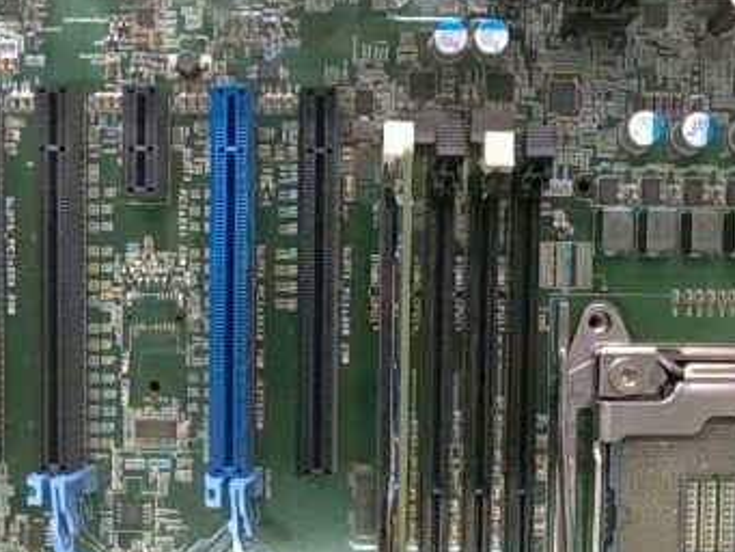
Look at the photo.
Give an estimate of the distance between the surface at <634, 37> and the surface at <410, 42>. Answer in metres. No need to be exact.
Straight line: 0.05 metres.
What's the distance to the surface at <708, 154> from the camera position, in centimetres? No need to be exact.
It's roughly 21 centimetres from the lens.
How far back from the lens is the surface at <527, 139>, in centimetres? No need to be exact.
About 19 centimetres from the camera.
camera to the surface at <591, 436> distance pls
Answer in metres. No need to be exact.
It's about 0.20 metres away.
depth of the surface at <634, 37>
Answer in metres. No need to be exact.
Maybe 0.21 metres.
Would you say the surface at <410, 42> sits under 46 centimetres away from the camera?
yes
